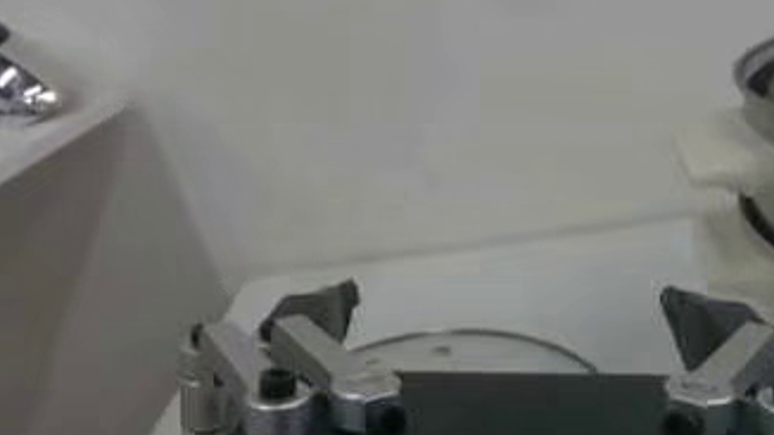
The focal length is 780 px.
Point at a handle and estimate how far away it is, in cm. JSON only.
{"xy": [730, 160], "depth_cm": 36.4}
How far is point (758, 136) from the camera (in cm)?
37.4
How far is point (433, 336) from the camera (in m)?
0.63
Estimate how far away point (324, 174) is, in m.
0.77
